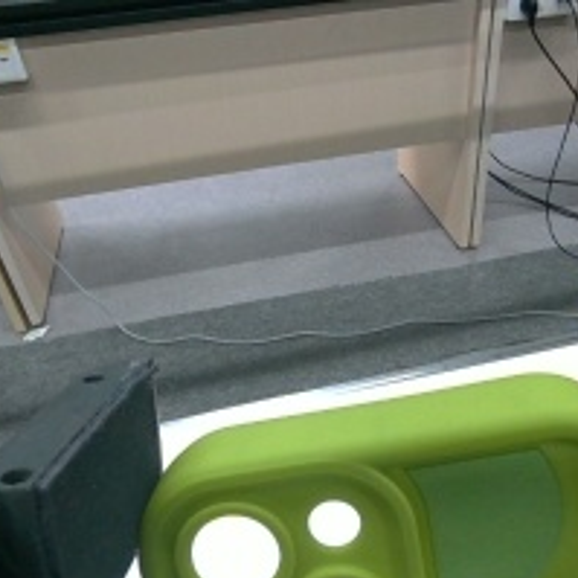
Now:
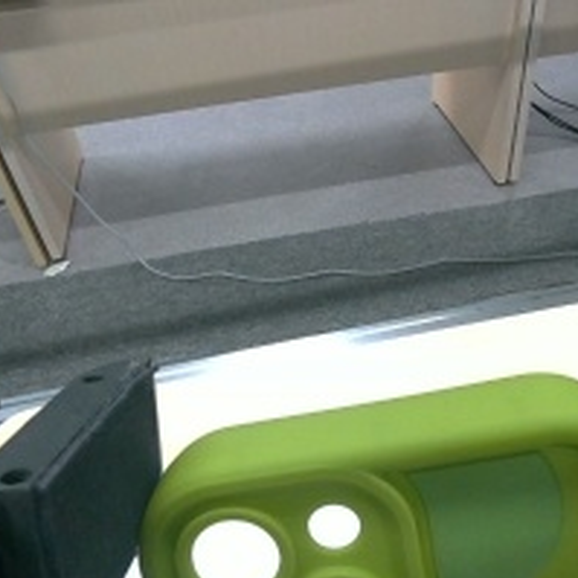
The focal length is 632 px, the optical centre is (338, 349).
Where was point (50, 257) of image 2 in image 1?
[30, 322]
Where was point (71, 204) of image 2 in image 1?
[51, 272]
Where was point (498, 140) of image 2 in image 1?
[459, 208]
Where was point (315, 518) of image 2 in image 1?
moved
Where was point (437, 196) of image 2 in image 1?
[403, 260]
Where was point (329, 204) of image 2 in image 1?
[301, 269]
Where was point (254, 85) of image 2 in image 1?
[228, 160]
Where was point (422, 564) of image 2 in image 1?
moved
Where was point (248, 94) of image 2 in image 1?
[223, 168]
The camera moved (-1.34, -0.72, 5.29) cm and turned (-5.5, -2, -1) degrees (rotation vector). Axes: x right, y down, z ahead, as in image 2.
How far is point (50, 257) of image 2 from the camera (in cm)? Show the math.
Same point in image 1: (30, 322)
Lens distortion: small
Without the rotation = (30, 322) rotated by (5.5, 2, 1) degrees = (55, 257)
Parallax in x = 55 - 50 = 5 px, too small to triangulate
Estimated depth: about 159.0 cm
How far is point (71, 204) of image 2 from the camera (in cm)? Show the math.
Same point in image 1: (51, 272)
Lens distortion: small
Without the rotation = (51, 272) rotated by (5.5, 2, 1) degrees = (75, 206)
Parallax in x = 75 - 71 = 4 px, too small to triangulate
Estimated depth: about 177.0 cm
